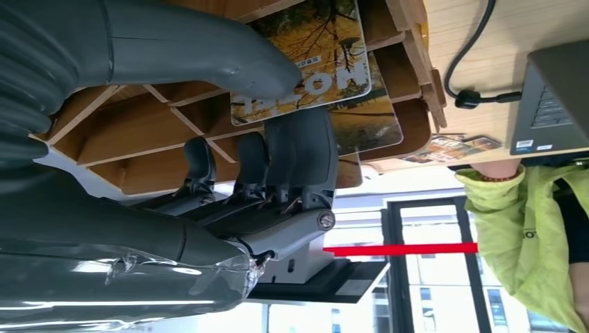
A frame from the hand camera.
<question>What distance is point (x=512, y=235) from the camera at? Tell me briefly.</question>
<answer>Point (x=512, y=235) is at a depth of 74.1 centimetres.</answer>
